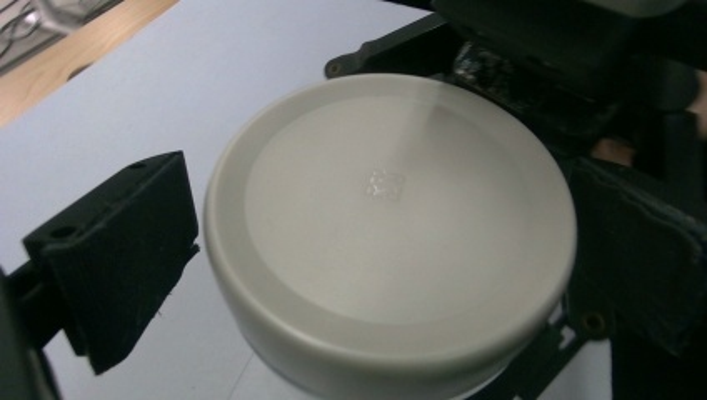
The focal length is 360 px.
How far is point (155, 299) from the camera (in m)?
0.075
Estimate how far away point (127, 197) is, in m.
0.070
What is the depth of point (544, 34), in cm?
7.6
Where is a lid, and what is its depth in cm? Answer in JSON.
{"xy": [392, 219], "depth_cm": 7.8}
